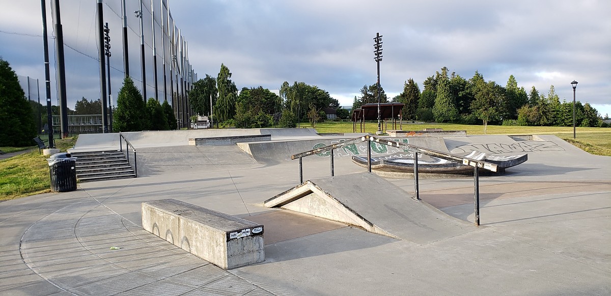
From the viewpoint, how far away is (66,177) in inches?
379

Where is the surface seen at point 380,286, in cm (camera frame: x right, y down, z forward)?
(64, 118, 332)

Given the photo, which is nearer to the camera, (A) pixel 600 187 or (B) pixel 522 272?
(B) pixel 522 272

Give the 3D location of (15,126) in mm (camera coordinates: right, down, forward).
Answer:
(-16144, -1174, 21750)

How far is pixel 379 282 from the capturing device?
11.2 ft

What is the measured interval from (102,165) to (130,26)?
23.8m

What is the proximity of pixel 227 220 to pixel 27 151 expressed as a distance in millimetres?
19571

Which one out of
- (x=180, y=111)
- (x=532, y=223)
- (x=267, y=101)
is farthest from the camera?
(x=267, y=101)

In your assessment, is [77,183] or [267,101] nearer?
[77,183]

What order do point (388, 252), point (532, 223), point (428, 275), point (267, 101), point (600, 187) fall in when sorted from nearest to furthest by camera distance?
point (428, 275) → point (388, 252) → point (532, 223) → point (600, 187) → point (267, 101)

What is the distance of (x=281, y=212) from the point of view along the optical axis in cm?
649

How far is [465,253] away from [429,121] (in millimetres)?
63899

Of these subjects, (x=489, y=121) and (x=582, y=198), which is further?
(x=489, y=121)

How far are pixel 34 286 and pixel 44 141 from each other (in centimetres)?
2491

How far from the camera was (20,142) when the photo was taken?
876 inches

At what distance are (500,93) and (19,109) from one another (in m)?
64.6

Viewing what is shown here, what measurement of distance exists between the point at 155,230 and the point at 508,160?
9.83m

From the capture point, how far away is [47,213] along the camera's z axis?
690 centimetres

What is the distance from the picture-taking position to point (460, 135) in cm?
2731

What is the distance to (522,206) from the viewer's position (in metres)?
6.59

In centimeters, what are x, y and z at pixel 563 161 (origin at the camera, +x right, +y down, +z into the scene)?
(1006, 55, 1527)

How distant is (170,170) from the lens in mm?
13500

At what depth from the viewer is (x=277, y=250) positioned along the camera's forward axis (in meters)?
4.42
